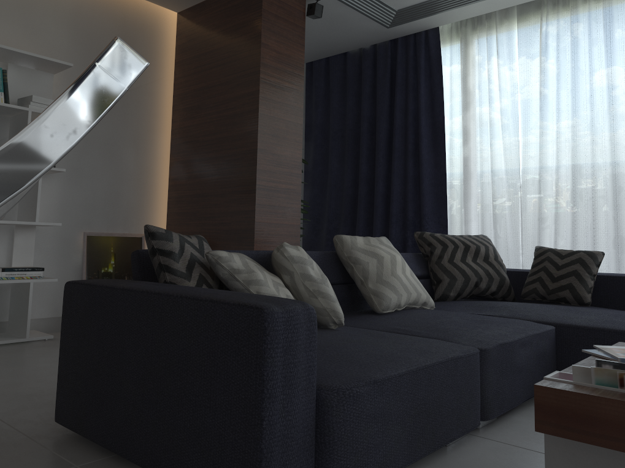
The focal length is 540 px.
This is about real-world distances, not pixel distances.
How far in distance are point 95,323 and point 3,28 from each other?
2809 mm

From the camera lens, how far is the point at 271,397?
123 centimetres

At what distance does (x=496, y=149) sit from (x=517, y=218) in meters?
0.58

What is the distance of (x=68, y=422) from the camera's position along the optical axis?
180cm

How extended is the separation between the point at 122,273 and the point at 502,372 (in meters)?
3.02

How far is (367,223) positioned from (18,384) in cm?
328

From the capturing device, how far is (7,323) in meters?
3.60

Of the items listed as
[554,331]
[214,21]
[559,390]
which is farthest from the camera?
[214,21]

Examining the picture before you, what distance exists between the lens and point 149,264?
1.98 m

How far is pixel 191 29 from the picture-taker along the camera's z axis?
4253 mm

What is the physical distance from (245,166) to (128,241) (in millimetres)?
1200

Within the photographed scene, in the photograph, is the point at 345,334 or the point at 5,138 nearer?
the point at 345,334

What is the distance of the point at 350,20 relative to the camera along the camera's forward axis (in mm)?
4474

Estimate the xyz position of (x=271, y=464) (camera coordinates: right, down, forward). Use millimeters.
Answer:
(-89, 499, 1226)

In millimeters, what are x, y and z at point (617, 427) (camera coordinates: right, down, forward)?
(612, 386, 1124)

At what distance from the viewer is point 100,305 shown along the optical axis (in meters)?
1.71

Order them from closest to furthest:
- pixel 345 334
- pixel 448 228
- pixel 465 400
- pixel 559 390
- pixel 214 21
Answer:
pixel 559 390 → pixel 465 400 → pixel 345 334 → pixel 214 21 → pixel 448 228

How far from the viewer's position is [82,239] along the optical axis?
3.97m

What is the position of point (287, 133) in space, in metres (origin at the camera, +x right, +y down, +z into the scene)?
(-0.18, -0.74, 3.91)

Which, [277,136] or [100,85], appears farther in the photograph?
[277,136]

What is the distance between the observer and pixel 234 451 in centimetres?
127

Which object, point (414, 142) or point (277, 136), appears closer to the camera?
point (277, 136)

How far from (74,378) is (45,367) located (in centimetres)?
115
